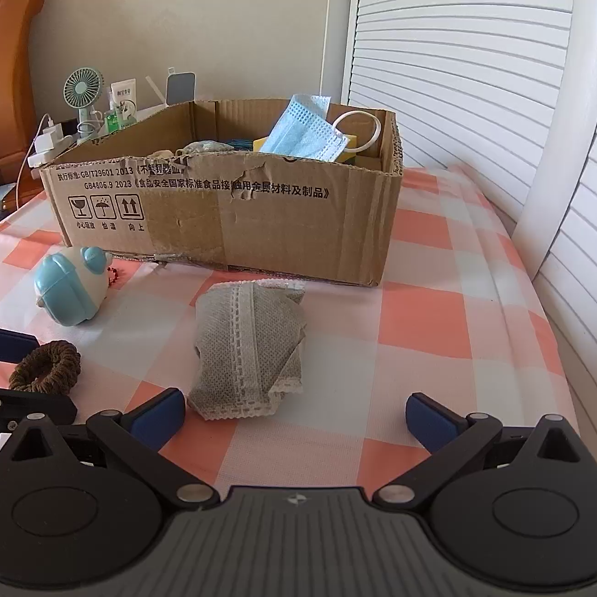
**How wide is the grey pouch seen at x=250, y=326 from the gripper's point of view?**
4.8 cm.

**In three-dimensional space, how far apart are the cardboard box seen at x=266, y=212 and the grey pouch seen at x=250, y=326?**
6.5 cm.

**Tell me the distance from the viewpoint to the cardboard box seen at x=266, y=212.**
18.0 cm.

